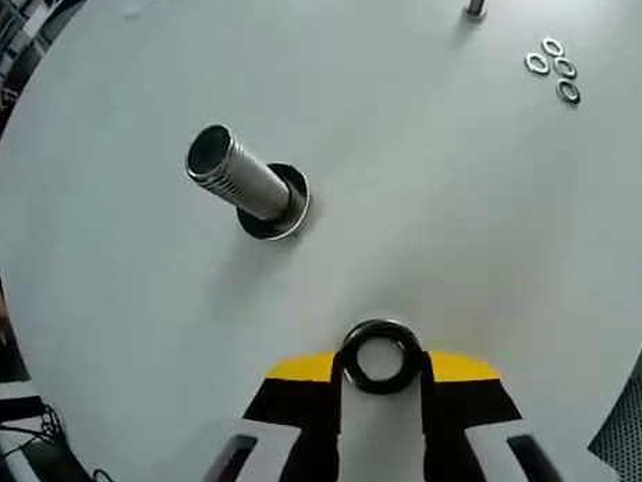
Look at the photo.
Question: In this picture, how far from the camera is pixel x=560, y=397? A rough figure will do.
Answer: It's 10 centimeters away.

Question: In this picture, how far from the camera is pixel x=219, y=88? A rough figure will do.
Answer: It's 17 centimeters away.

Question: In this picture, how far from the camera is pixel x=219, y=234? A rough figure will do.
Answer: It's 15 centimeters away.

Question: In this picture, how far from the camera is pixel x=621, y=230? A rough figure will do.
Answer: It's 10 centimeters away.

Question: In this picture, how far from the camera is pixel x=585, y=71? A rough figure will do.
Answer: It's 12 centimeters away.

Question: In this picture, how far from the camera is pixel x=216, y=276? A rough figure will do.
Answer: It's 15 centimeters away.

